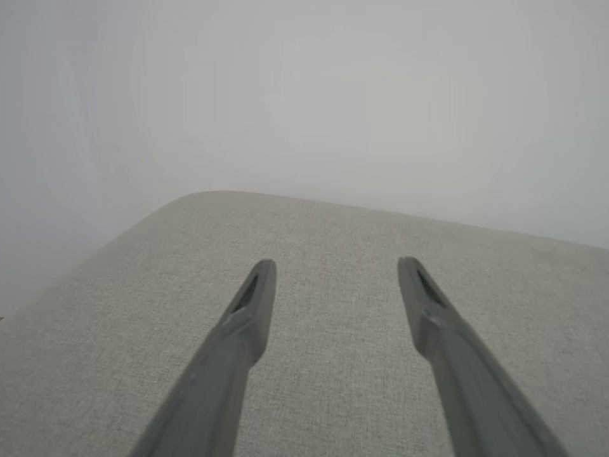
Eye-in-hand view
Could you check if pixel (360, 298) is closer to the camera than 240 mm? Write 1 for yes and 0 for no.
0
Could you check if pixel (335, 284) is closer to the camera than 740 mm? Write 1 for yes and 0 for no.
1
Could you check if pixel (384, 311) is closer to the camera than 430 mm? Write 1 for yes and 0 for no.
1
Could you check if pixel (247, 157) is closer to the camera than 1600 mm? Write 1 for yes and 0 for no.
1
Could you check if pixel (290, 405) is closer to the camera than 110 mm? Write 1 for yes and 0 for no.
0
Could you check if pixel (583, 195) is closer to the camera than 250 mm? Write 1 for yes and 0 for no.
0
